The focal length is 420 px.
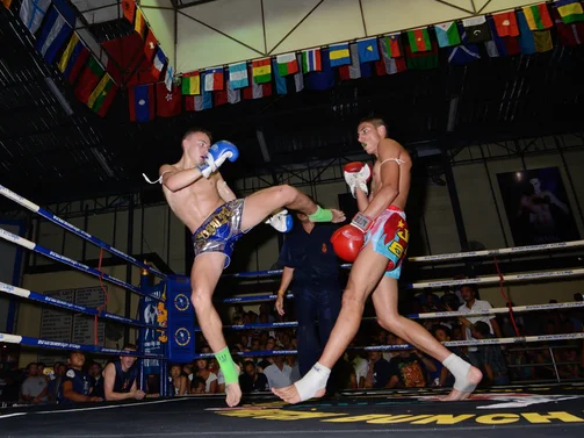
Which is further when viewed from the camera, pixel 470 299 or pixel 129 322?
pixel 470 299

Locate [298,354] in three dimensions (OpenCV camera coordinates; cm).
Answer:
(5, 98, 305)

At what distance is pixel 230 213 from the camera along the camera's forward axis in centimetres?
214

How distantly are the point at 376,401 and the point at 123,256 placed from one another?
7.21ft

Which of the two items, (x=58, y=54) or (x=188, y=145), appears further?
(x=58, y=54)

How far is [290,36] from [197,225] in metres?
4.52

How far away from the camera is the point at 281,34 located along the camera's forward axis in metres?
5.92

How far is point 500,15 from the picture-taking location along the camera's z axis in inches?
213

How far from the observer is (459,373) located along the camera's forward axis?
80.0 inches

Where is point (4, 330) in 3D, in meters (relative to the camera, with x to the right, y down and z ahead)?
(-5.10, 1.97, 7.20)

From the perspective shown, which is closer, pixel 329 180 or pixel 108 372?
pixel 108 372

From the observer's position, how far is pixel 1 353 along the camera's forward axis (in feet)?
32.5

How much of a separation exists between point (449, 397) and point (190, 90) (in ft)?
16.9

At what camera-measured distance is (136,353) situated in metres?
3.10

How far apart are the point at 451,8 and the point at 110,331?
9.79 m

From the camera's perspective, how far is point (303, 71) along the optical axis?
5714 mm

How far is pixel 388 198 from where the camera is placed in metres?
2.10

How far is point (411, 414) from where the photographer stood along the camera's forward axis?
1407 millimetres

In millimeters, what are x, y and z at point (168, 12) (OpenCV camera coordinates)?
(-1845, -3092, 6175)

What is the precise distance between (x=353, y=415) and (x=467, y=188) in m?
11.6

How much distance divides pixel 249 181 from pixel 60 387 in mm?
9122

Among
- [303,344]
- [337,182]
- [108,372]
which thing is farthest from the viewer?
[337,182]

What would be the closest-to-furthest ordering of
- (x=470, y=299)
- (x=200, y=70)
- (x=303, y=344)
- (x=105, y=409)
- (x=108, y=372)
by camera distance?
(x=105, y=409) → (x=303, y=344) → (x=108, y=372) → (x=470, y=299) → (x=200, y=70)
